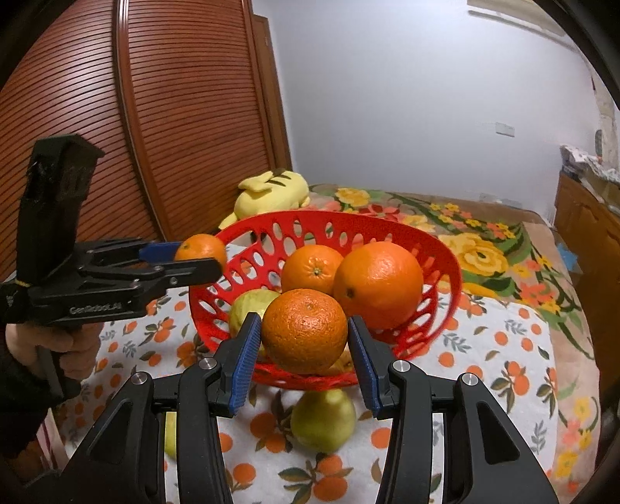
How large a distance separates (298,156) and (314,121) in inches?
16.03

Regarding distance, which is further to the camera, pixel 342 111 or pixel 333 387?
pixel 342 111

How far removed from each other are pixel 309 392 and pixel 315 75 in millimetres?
2257

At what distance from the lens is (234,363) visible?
81mm

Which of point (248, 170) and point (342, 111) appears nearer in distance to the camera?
point (248, 170)

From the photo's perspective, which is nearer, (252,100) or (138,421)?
(138,421)

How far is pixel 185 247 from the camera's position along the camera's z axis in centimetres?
17.2

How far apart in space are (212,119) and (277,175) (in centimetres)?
42.4

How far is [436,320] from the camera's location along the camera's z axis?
0.25 metres

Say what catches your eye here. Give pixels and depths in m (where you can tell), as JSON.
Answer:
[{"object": "green fruit", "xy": [324, 421], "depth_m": 0.139}, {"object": "red basket", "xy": [446, 295]}]

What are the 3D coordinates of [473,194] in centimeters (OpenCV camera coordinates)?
(142.1, -52.1, 157.6)

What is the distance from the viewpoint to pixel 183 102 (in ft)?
2.29

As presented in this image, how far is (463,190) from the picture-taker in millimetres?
1611

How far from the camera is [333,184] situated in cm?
138.6

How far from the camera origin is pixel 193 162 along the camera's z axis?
0.82 meters

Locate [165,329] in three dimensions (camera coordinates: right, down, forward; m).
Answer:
(-0.195, 0.102, 0.287)

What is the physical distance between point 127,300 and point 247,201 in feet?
3.00

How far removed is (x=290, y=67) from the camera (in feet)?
5.54
